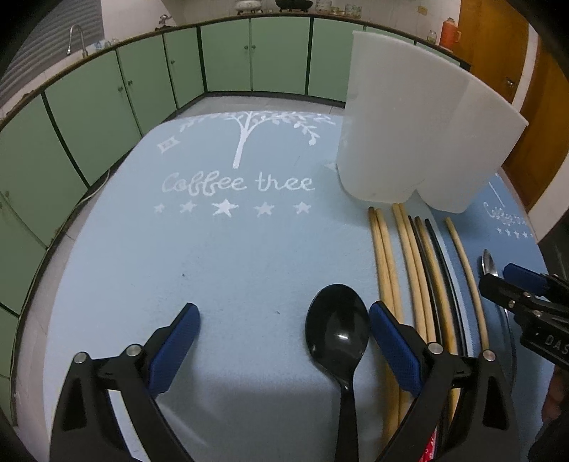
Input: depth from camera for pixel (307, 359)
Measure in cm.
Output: about 10.0 centimeters
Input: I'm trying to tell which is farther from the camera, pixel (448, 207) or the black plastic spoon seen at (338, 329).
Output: pixel (448, 207)
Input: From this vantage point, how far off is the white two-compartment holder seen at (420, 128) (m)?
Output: about 0.100 meters
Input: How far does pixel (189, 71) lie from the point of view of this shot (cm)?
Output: about 125.0 centimeters
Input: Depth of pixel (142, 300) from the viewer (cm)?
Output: about 11.2 centimeters
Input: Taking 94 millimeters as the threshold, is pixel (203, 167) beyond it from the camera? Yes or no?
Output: yes
